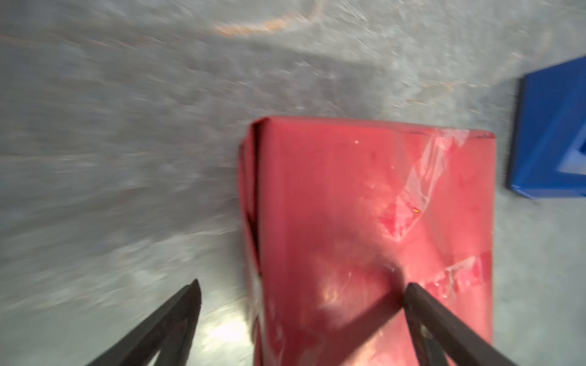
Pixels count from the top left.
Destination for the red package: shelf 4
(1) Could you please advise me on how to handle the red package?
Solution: Grip it gently by its sides so that the shiny wrapping doesn't tear or slip.
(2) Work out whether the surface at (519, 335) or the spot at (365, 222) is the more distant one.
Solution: The surface at (519, 335)
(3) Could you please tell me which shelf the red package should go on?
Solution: Shelf 4
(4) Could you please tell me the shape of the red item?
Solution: Roughly rectangular, like a block
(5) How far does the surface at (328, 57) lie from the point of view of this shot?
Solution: 16.7 centimeters
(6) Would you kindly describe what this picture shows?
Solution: A red package in shiny, clear wrapping sits on a grey surface between two dark gripper fingers, with part of a blue object at the right.
